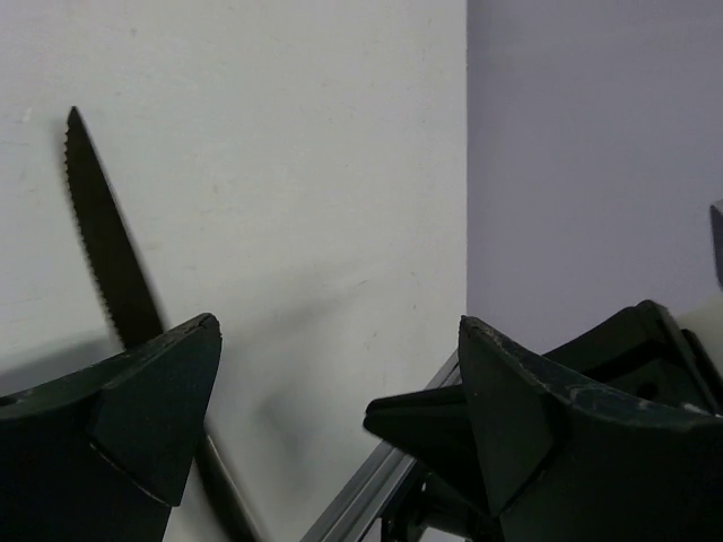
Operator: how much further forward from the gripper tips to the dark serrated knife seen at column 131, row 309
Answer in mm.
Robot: 18 mm.
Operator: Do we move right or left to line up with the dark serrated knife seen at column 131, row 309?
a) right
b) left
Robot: b) left
